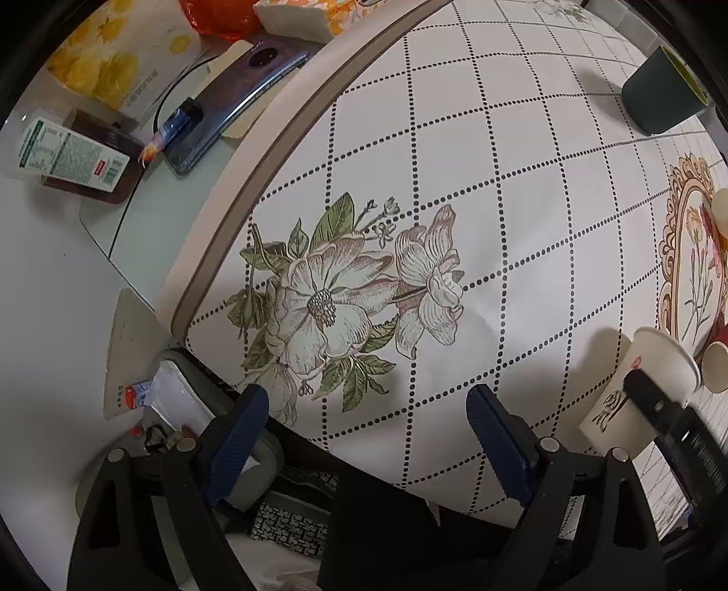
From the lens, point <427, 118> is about 16.5 centimetres away.
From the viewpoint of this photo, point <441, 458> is 17.4 centimetres away.
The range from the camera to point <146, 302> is 20.3 centimetres.
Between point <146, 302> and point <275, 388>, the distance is 15.7 centimetres.
